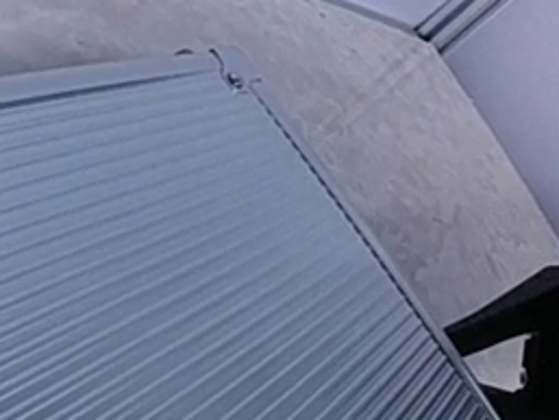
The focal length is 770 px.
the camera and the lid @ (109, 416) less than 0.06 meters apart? No
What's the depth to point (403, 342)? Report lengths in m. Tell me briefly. 0.247 meters or so.
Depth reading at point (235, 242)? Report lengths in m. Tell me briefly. 0.220 meters or so.
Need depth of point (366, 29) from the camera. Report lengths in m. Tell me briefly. Approximately 0.599 meters.
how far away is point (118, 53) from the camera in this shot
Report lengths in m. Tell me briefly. Depth: 0.337 meters.
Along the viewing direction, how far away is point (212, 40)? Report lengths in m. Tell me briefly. It's roughly 0.407 meters from the lens.
